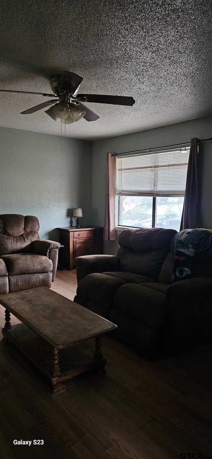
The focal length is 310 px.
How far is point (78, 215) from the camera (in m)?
5.86
